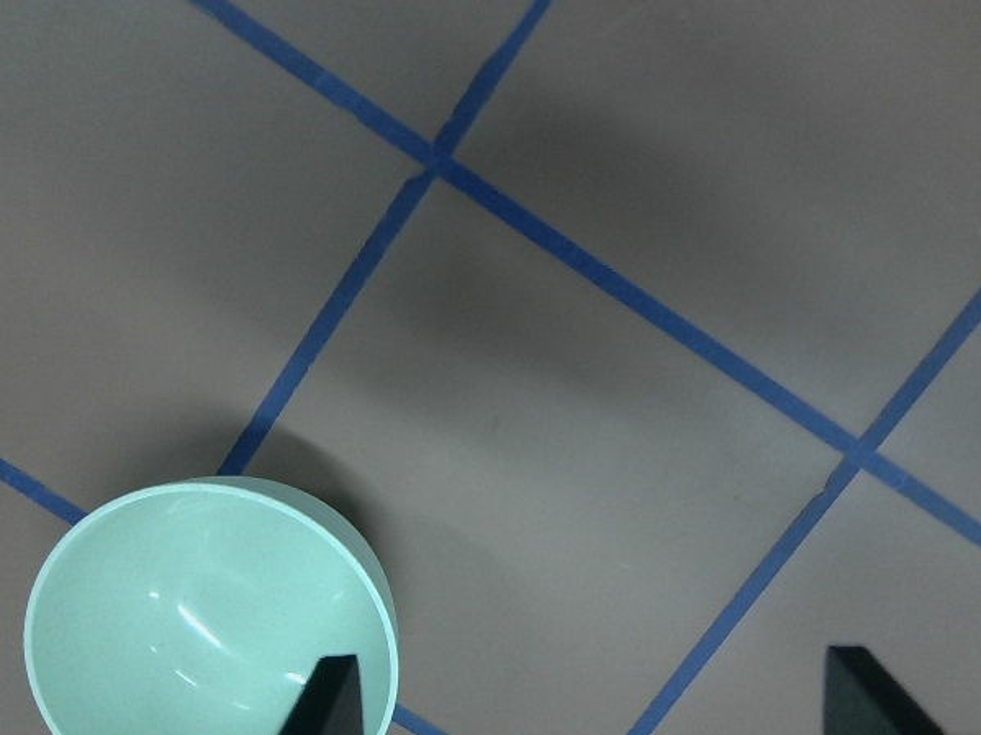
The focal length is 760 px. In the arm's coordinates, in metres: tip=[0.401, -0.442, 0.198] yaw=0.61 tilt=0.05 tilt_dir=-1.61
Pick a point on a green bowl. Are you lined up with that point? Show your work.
Green bowl: pixel (187, 606)
Going straight down, the gripper lands at: (570, 457)
Gap right in the picture ~ -0.178 m
Gap up in the picture ~ -0.065 m
Picture right, in the arm's axes = (cos(yaw), sin(yaw)) = (cos(0.61), sin(0.61)) = (0.820, 0.573)
Picture up, in the arm's axes = (-sin(yaw), cos(yaw)) = (-0.573, 0.820)
Move = gap right * picture right + gap up * picture up = -0.178 * (0.820, 0.573) + (-0.065) * (-0.573, 0.820) = (-0.109, -0.155) m
New position = tip + move = (0.401, -0.442) + (-0.109, -0.155) = (0.292, -0.597) m
Length of the move = sqrt((-0.109)**2 + (-0.155)**2) = 0.189 m
Lined up (within 0.02 m)? 0.189 >= 0.02, so no
